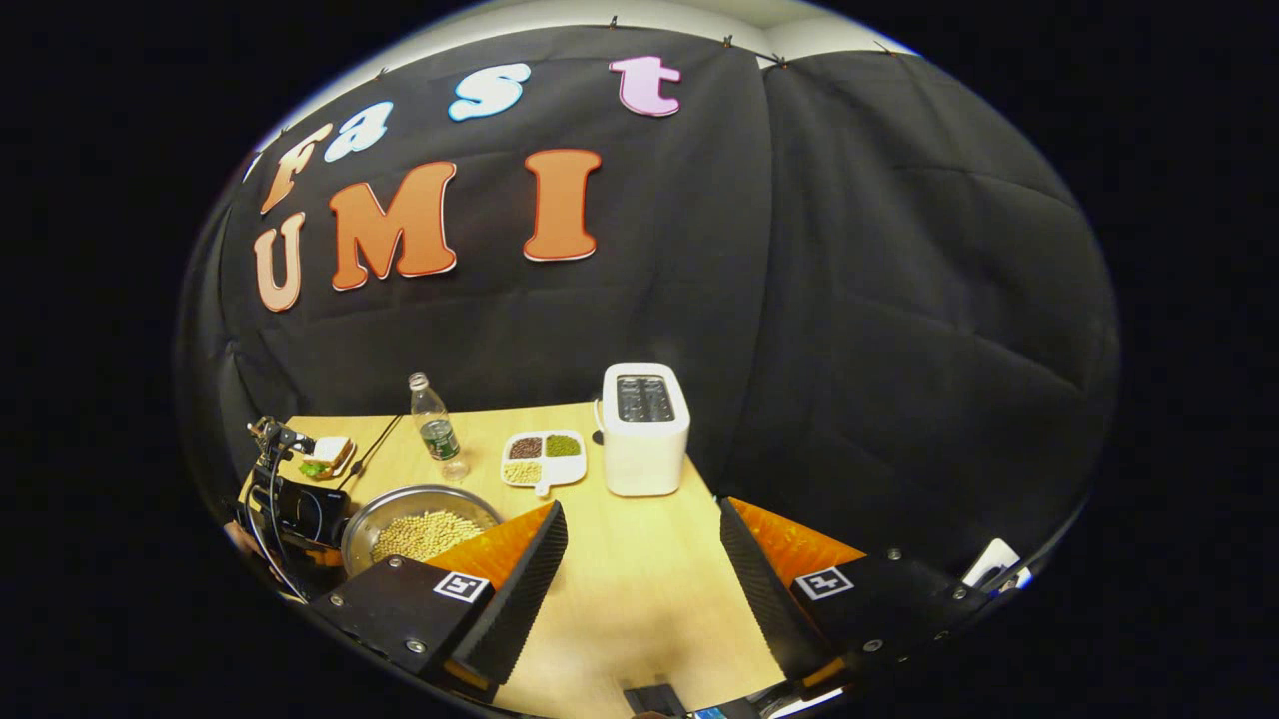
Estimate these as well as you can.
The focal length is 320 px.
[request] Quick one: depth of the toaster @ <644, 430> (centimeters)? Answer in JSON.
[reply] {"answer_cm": 40.8}
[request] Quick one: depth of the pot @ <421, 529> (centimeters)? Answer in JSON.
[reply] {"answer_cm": 31.8}
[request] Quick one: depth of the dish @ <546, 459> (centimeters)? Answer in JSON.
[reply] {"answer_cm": 53.9}
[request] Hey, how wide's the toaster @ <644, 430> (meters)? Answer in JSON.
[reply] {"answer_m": 0.117}
